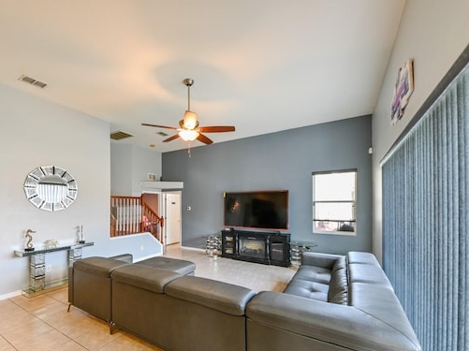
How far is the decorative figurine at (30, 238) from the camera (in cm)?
382.6
